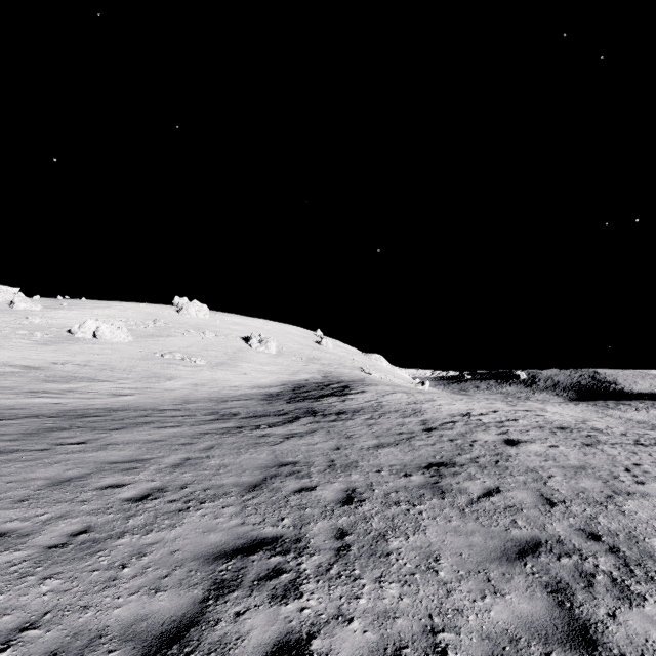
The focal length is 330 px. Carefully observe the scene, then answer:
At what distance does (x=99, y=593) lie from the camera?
3807 mm

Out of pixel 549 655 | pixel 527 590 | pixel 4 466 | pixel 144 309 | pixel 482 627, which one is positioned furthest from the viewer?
pixel 144 309

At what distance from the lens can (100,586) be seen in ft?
12.9

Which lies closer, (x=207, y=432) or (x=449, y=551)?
(x=449, y=551)

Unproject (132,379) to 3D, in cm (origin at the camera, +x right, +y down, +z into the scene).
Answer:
(-1854, 491, 3114)

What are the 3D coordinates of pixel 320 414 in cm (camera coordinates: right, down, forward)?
(-42, 470, 1780)

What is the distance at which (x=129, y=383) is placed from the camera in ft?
97.1

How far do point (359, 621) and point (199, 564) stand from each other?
89.0 inches

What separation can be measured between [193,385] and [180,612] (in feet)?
104

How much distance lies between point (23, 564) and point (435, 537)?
582 cm

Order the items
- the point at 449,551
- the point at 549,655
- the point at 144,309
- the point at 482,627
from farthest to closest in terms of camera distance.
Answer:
the point at 144,309 > the point at 449,551 > the point at 482,627 > the point at 549,655

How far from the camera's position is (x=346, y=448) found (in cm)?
1080

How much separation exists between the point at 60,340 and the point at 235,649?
162 feet

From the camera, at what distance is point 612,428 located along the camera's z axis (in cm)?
1714

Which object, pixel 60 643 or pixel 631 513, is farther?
pixel 631 513

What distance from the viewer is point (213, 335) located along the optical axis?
61.1m

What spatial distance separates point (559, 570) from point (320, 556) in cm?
325

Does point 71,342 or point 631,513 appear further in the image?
point 71,342

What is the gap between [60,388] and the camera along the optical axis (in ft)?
80.3

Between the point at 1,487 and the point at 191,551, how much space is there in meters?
5.09

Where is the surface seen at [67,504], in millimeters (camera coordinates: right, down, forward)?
(-4837, 3279, 6082)

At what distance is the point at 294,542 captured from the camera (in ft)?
16.4

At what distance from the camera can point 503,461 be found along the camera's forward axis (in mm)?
9477
